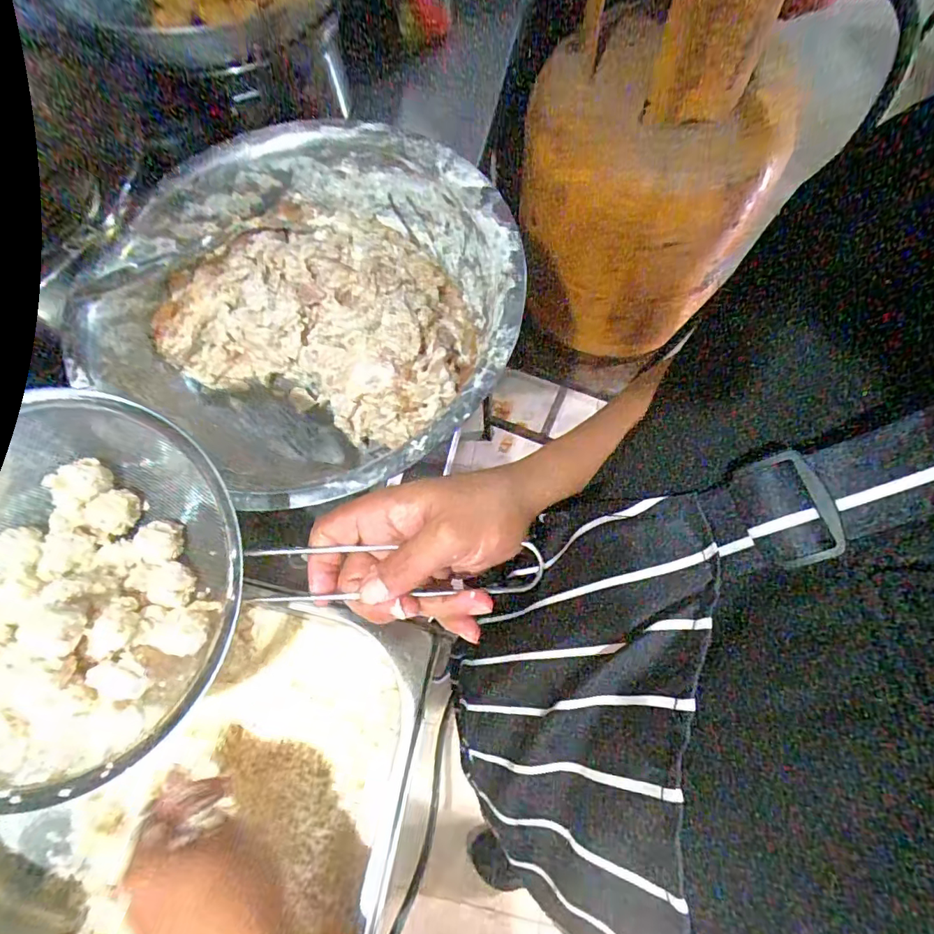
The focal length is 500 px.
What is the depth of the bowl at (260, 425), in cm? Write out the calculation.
Edges: (61, 314), (522, 314)
True size ~ 40.0 cm
Size in the image = 522 - 61 = 461 px
Distance from the camera = focal length * true size / size in the image = 500 * 40.0 / 461 = 43.4 cm
